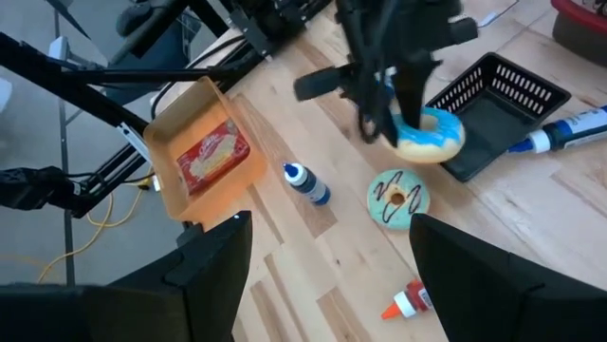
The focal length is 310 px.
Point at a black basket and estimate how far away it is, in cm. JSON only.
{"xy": [500, 98], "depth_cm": 42.2}
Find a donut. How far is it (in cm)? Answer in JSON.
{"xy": [396, 194], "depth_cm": 41.7}
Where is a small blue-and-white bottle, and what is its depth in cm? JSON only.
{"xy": [300, 177], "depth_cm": 40.5}
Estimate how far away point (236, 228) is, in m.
0.090
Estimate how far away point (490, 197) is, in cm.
38.5
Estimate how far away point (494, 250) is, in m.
0.075
